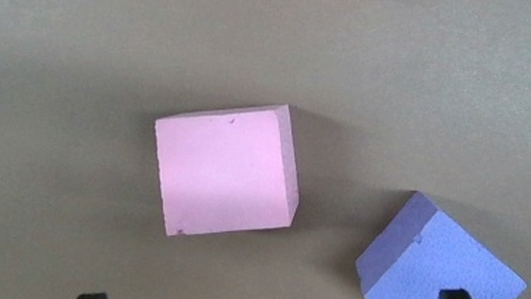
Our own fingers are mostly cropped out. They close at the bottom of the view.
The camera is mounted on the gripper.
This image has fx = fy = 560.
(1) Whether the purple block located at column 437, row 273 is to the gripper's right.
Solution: yep
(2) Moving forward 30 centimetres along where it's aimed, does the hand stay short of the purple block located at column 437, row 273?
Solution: nope
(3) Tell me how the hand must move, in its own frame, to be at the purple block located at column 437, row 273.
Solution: right by 7.4 centimetres, then down by 4.1 centimetres, then forward by 10.6 centimetres
